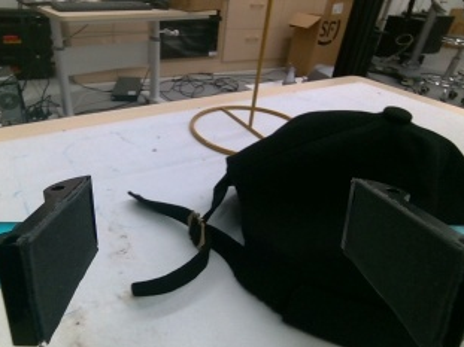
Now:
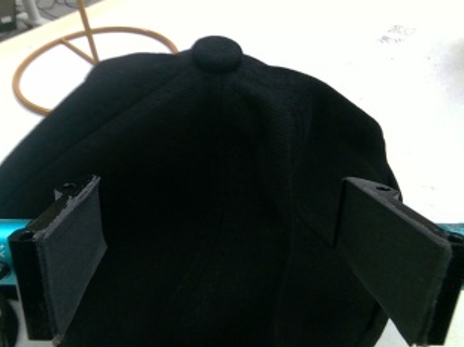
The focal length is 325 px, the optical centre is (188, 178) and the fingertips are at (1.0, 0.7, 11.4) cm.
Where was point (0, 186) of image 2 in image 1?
[238, 163]
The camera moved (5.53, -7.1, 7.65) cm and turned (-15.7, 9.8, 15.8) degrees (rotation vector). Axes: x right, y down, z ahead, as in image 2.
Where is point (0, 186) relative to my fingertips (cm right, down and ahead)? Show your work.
Same point in image 1: (238, 163)
Lens distortion: small
Without the rotation = (238, 163) rotated by (15.7, -9.8, -15.8) degrees = (165, 66)
Disparity in x = 165 - 0 = 165 px
Pixels from centre = 165 - 188 = -23 px
Depth = (focal length * move right - pixels from centre * move ahead) / disparity = (325 * 5.53 - (-23) * 7.65) / 165 = (1797.25 - (-175.95)) / 165 = 1973.2 / 165 = 12.0 cm
Right of the camera = (x - centre x) * depth / focal length = (0 - 188) * 12.0 / 325 = -6.9 cm
Down from the camera = (y - centre y) * depth / focal length = (186 - 178) * 12.0 / 325 = 0.3 cm
Offset = (right, down, depth) - fingertips = (-6.9, 0.3, 12.0) - (1.0, 0.7, 11.4) = (-7.9, -0.4, 0.6) cm
Between the fingers? no
